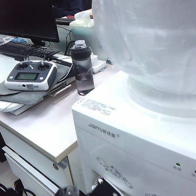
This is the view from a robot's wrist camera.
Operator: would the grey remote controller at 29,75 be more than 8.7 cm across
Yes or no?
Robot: yes
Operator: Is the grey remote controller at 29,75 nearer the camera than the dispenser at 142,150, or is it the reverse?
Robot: the dispenser
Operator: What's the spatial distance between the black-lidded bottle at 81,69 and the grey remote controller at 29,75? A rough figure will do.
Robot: 19 cm
